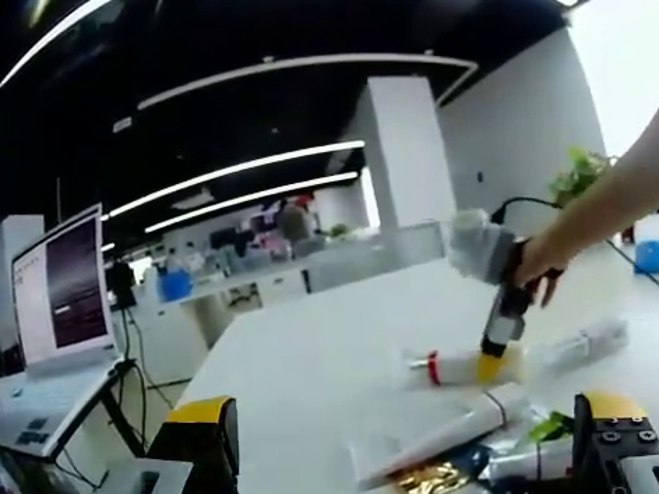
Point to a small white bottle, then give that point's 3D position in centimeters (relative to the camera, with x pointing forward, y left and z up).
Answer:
(532, 461), at (13.5, -14.0, -15.9)

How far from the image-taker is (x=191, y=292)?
2.663 m

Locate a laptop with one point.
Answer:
[59,293]

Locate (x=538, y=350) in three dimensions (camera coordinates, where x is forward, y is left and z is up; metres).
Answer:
(0.320, -0.288, -0.145)

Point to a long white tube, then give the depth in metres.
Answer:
(439, 434), 0.220 metres

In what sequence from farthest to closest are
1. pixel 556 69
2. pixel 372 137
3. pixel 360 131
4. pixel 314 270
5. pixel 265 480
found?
pixel 360 131 > pixel 372 137 > pixel 556 69 > pixel 314 270 > pixel 265 480

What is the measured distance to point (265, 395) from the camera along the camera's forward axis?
17.03 inches

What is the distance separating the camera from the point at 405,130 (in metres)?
2.744

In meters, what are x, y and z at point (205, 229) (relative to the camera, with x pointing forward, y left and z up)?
(5.281, 2.370, 0.363)

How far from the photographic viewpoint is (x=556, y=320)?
0.381 metres

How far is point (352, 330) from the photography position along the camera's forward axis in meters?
0.647

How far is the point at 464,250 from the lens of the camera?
0.294 meters

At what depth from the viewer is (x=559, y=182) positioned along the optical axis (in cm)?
82.7

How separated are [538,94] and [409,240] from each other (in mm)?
1859

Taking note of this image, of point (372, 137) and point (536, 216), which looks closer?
point (536, 216)

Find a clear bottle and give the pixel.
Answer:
[584,345]

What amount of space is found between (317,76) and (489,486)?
3242 millimetres

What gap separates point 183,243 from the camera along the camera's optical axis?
525.6 cm

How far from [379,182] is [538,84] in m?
1.922

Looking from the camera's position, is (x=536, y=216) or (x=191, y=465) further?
(x=536, y=216)

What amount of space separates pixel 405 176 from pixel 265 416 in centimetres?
271.4
